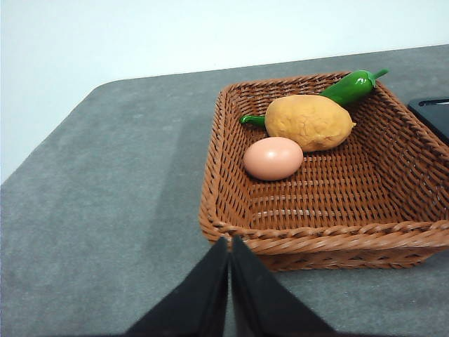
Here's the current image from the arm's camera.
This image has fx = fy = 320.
For the green pepper at (351, 86) to have a larger x coordinate than the pink egg at (273, 158), which way must the x-axis increase across the image: left or right?
right

If this photo is mirrored horizontally, which side of the pink egg at (273, 158) will the green pepper at (351, 86) be on, right or left?
left

